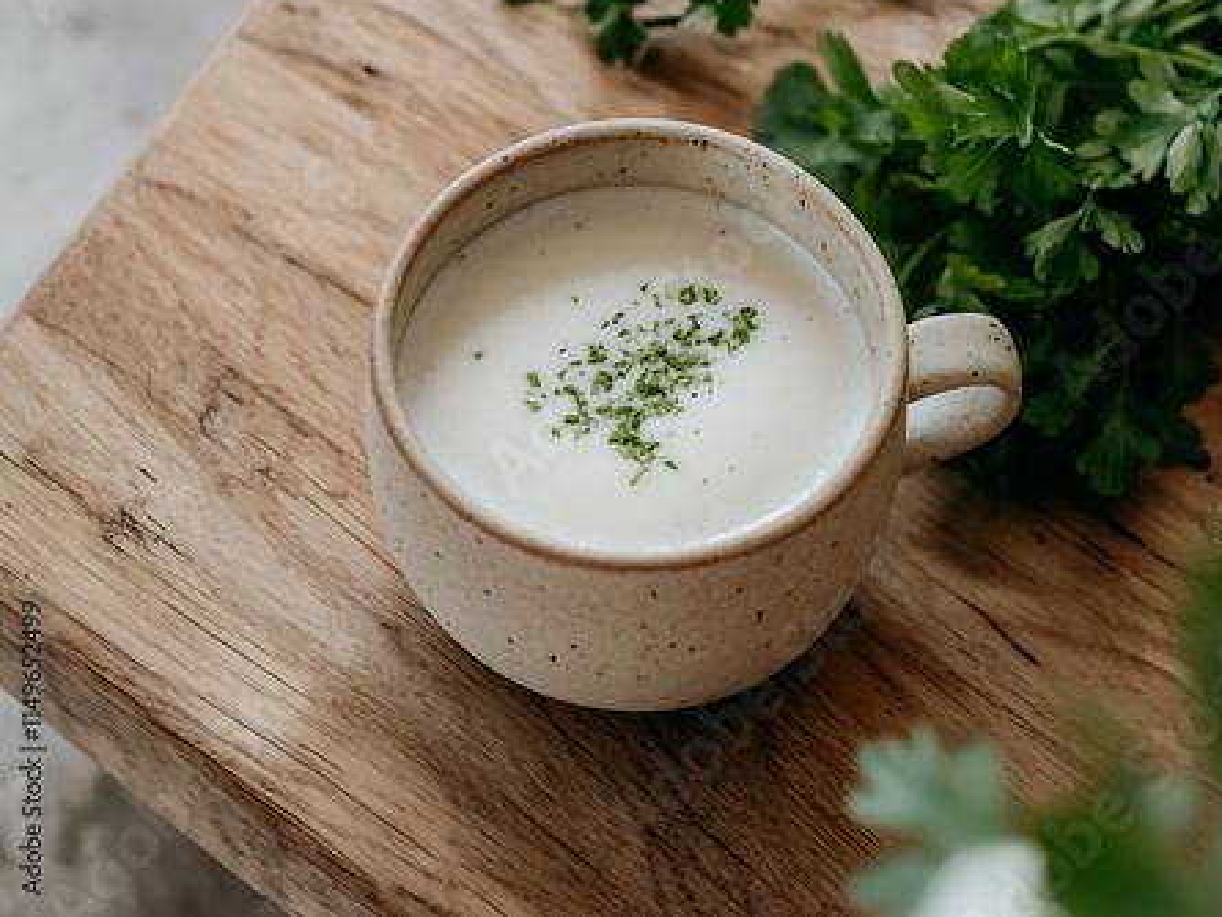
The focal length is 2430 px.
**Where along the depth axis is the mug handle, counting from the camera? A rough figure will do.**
~432 mm.

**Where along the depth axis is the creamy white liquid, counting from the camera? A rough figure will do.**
~442 mm.

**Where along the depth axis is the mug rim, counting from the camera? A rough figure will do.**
~390 mm.

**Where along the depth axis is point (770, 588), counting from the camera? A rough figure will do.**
~403 mm.

